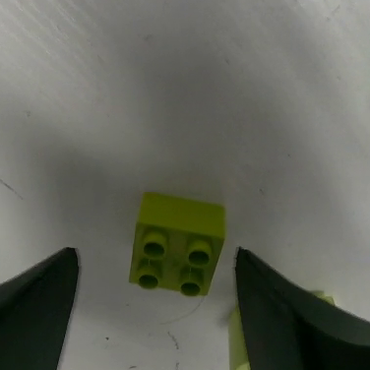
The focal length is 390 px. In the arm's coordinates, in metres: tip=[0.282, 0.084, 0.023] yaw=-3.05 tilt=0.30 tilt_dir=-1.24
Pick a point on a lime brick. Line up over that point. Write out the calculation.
Lime brick: at (179, 244)
Going straight down, the gripper lands at: (156, 256)
Error right in the image ≈ 0.009 m
Error up in the image ≈ 0.011 m
Image right, in the arm's axes = (cos(yaw), sin(yaw)) = (cos(-3.05), sin(-3.05)) = (-0.996, -0.091)
Image up, in the arm's axes = (-sin(yaw), cos(yaw)) = (0.091, -0.996)
Move = error right * image right + error up * image up = 0.009 * (-0.996, -0.091) + 0.011 * (0.091, -0.996) = (-0.008, -0.012) m
Goal = tip + move = (0.282, 0.084) + (-0.008, -0.012) = (0.274, 0.072) m
Length of the move = sqrt((-0.008)^2 + (-0.012)^2) = 0.014 m
Lined up before moving (within 0.02 m)? 0.014 < 0.02, so yes
